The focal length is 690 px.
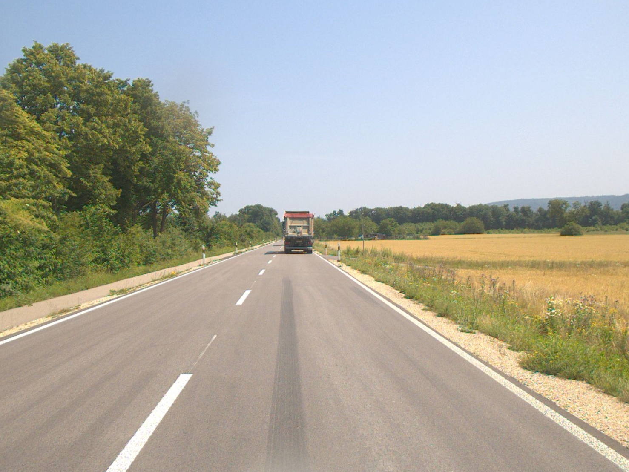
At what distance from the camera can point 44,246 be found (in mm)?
25734

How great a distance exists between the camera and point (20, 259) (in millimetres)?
22857

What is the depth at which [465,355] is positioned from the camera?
9.06 metres

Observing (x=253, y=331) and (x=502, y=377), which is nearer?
(x=502, y=377)

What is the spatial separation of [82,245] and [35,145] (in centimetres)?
670

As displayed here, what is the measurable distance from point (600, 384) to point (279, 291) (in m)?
12.2

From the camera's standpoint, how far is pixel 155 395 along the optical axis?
668 centimetres

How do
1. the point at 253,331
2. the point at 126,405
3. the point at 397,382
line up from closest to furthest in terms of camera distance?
the point at 126,405 → the point at 397,382 → the point at 253,331

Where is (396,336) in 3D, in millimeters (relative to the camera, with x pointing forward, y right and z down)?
(10765, 1274, 1491)

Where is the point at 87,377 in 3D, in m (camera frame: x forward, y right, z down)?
(7.75, -2.56, 1.52)

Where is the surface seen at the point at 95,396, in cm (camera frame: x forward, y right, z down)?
(671, -214, 150)

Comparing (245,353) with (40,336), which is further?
(40,336)

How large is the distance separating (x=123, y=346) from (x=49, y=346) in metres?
1.26

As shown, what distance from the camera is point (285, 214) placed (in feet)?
196

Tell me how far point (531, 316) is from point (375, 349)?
4533 mm

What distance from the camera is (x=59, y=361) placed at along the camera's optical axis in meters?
8.86

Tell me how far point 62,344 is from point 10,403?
3839mm

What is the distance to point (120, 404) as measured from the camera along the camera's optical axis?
6.35 m

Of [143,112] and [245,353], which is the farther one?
[143,112]

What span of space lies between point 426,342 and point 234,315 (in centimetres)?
444

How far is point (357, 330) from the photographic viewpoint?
1139 cm

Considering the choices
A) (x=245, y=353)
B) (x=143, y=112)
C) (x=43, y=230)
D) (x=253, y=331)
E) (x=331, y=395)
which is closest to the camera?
(x=331, y=395)

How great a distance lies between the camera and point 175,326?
11904mm
